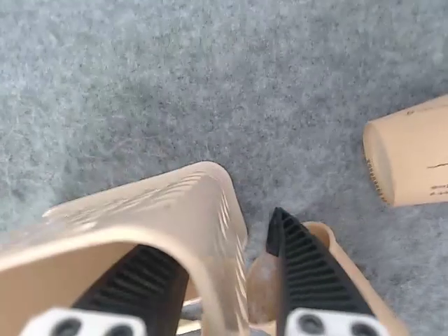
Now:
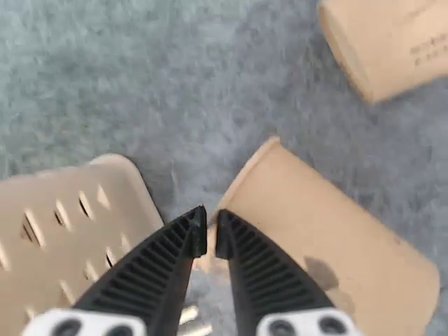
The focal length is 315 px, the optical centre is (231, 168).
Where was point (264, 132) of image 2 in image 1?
[295, 196]
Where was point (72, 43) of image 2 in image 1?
[153, 78]
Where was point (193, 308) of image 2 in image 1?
[198, 324]
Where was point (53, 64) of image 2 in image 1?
[131, 91]
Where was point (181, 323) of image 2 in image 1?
[182, 333]
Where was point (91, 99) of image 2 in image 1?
[157, 130]
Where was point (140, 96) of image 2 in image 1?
[200, 139]
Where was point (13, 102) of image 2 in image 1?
[84, 112]
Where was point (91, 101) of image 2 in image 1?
[156, 131]
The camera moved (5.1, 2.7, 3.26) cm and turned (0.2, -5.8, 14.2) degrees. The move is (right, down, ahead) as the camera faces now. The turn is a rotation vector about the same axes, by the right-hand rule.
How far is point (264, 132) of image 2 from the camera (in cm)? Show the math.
Match in image 1: (295, 196)
Lens distortion: small
With the camera's turn undone = (295, 196) rotated by (-0.2, 5.8, -14.2) degrees = (334, 177)
Parallax in x = 334 − 264 = 70 px
Pixels from centre = 334 − 231 = 103 px
Depth = (focal length × move right − pixels from centre × move ahead) / parallax = (315 × 5.1 − 103 × 3.26) / 70 = (1606.5 − 335.78) / 70 = 1270.72 / 70 = 18.2 cm
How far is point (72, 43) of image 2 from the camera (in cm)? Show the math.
Match in image 1: (153, 78)
Lens distortion: small
With the camera's turn undone = (153, 78) rotated by (-0.2, 5.8, -14.2) degrees = (167, 99)
Parallax in x = 167 − 72 = 95 px
Pixels from centre = 167 − 231 = -64 px
Depth = (focal length × move right − pixels from centre × move ahead) / parallax = (315 × 5.1 − (-64) × 3.26) / 95 = (1606.5 − (-208.64)) / 95 = 1815.14 / 95 = 19.1 cm
